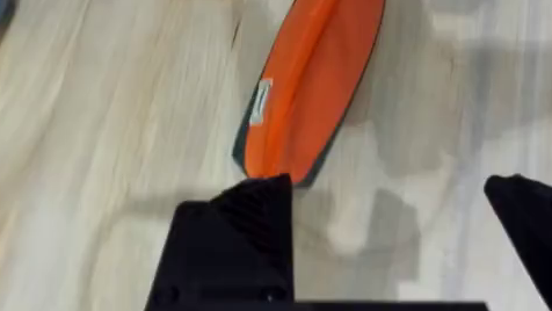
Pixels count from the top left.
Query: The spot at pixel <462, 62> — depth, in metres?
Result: 0.406 metres
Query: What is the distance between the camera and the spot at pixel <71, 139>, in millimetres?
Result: 373 millimetres
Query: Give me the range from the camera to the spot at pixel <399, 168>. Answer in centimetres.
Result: 38.3 centimetres
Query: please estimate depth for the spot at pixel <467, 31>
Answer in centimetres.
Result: 41.2 centimetres
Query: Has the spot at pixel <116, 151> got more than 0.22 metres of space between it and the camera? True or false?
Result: true
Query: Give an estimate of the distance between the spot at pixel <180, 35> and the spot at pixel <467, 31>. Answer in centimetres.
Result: 28.0 centimetres
